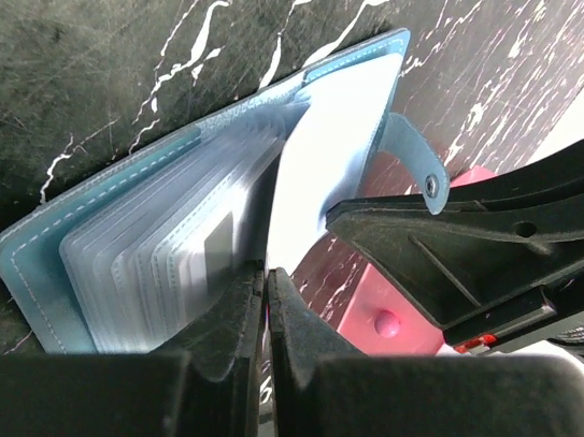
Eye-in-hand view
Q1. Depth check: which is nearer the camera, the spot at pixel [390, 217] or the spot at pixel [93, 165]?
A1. Looks like the spot at pixel [93, 165].

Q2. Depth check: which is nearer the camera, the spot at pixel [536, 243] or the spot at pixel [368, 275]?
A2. Looks like the spot at pixel [536, 243].

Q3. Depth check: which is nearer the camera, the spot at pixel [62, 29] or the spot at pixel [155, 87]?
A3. Looks like the spot at pixel [62, 29].

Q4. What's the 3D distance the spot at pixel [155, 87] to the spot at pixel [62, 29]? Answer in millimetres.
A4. My estimate is 26 mm.

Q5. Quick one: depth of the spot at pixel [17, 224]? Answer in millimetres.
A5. Estimated at 98 mm.

